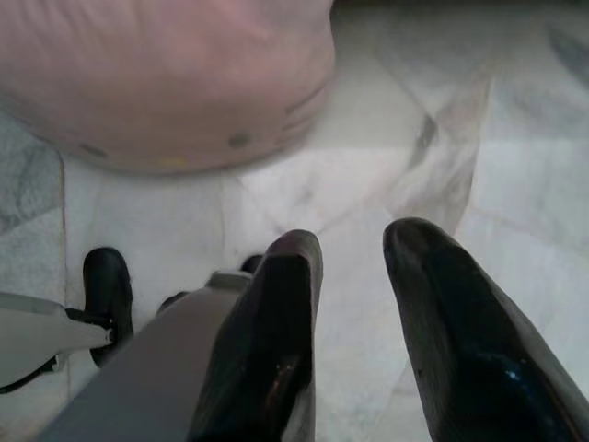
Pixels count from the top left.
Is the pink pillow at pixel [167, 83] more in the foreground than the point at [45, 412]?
Yes.
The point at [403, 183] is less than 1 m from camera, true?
Yes.
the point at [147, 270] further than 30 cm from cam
Yes.
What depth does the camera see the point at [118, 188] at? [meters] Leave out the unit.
0.613
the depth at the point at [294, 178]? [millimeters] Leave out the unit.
632
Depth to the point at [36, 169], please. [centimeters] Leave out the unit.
61.1
